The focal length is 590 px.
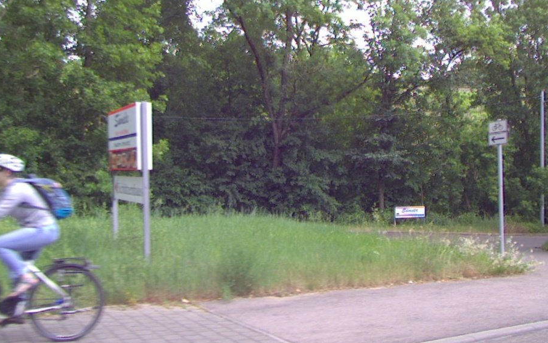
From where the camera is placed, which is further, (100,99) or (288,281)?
(100,99)

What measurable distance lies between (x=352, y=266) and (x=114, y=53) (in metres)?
15.5

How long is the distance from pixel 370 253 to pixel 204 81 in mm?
27250

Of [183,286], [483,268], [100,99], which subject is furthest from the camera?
[100,99]

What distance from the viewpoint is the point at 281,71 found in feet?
119

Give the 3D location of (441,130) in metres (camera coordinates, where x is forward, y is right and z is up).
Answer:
(40.38, 11.28, 2.63)

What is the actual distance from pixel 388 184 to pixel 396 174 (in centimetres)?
123

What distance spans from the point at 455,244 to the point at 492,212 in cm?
2592

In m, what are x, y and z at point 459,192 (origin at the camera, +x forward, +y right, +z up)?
(40.20, 12.48, -1.40)

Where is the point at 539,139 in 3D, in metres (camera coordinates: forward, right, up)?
(38.21, 16.84, 1.97)

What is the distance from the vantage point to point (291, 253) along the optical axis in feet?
33.0

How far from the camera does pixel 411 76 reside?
1435 inches

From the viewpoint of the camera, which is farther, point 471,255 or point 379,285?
point 471,255

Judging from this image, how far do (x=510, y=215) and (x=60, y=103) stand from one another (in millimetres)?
27567

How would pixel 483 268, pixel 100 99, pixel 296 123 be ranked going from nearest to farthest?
1. pixel 483 268
2. pixel 100 99
3. pixel 296 123

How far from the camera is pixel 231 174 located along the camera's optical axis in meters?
36.9

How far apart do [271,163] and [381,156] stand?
22.6 feet

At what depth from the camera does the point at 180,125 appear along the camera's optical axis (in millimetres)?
38423

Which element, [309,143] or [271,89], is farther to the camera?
[271,89]

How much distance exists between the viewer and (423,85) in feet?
143

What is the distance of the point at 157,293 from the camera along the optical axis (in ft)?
25.6

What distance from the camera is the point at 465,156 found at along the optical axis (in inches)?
1520

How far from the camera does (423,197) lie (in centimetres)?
4214
